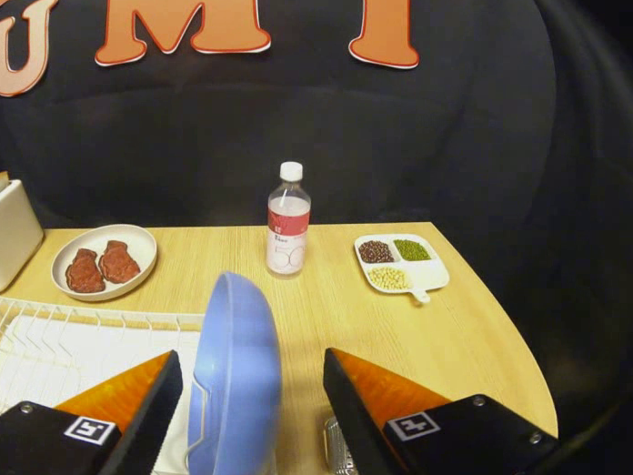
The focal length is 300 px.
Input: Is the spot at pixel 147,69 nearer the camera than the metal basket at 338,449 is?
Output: no
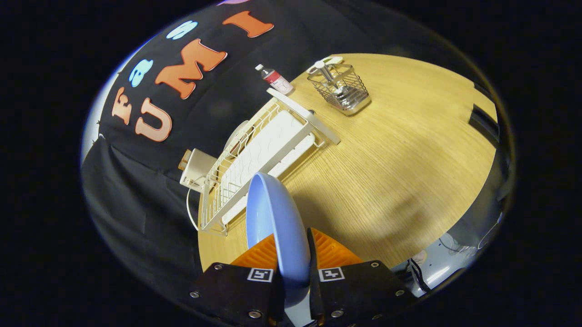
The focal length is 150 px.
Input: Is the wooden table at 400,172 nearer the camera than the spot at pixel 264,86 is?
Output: yes
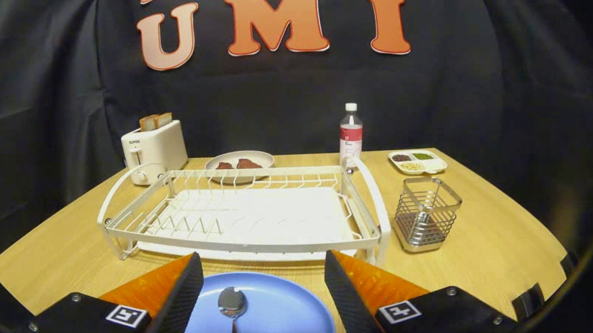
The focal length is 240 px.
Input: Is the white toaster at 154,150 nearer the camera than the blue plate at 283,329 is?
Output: no
